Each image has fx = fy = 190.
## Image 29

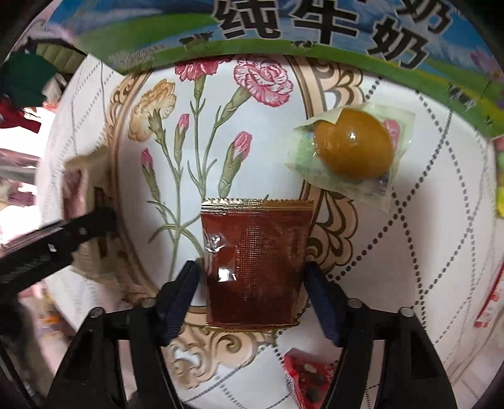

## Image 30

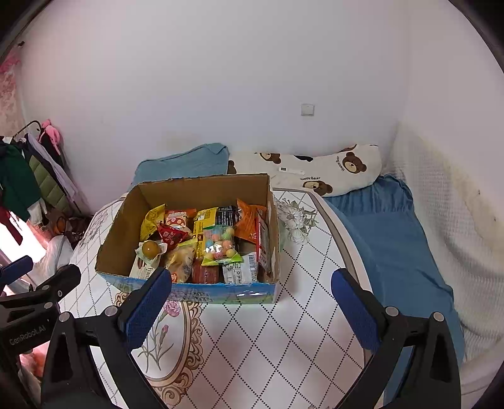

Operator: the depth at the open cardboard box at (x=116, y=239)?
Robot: The camera is 340 mm from the open cardboard box at (x=116, y=239).
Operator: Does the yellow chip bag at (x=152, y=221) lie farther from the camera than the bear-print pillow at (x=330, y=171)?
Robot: no
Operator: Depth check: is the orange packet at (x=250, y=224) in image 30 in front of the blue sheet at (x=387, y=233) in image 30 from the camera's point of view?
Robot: yes
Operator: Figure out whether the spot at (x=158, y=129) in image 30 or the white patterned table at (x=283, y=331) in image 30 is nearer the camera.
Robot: The white patterned table at (x=283, y=331) in image 30.
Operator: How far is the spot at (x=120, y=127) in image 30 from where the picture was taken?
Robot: Around 1054 mm.
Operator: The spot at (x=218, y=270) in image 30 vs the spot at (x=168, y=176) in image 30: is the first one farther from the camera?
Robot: no
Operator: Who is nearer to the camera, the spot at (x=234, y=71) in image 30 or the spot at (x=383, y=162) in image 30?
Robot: The spot at (x=234, y=71) in image 30 sits closer.
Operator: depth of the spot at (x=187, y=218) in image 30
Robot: Maybe 426 mm.
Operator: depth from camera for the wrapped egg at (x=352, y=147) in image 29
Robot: It's 72 mm away.
